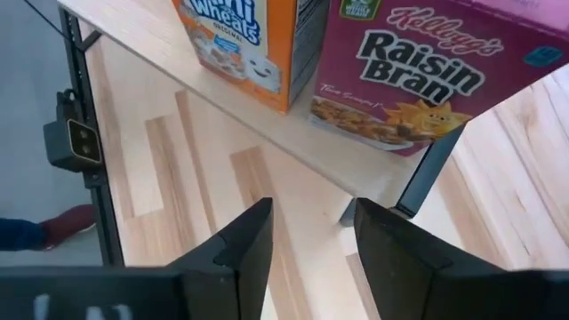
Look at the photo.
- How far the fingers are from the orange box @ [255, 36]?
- Approximately 8.3 cm
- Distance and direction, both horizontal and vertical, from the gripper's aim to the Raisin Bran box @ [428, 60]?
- Right by 3.9 cm / up by 5.3 cm
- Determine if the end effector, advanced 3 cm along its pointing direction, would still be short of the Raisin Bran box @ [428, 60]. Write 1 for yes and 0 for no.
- 0
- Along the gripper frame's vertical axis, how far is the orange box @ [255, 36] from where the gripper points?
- Up by 6.3 cm
